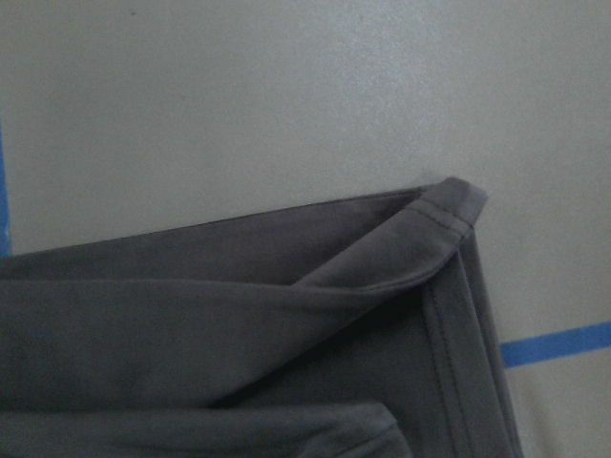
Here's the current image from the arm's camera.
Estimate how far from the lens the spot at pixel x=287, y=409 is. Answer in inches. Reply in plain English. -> The camera is separated from the spot at pixel x=287, y=409 by 6.9in.
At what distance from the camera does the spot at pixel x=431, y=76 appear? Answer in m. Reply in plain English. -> The camera is separated from the spot at pixel x=431, y=76 by 0.202m.
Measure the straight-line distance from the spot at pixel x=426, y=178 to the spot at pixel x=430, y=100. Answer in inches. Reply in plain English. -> The distance of the spot at pixel x=426, y=178 from the spot at pixel x=430, y=100 is about 1.5in.
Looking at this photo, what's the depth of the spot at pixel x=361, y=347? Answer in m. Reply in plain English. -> The depth of the spot at pixel x=361, y=347 is 0.180m.
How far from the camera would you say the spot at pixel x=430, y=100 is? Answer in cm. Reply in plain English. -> The camera is separated from the spot at pixel x=430, y=100 by 20.0cm.
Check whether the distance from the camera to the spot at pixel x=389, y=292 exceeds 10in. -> no
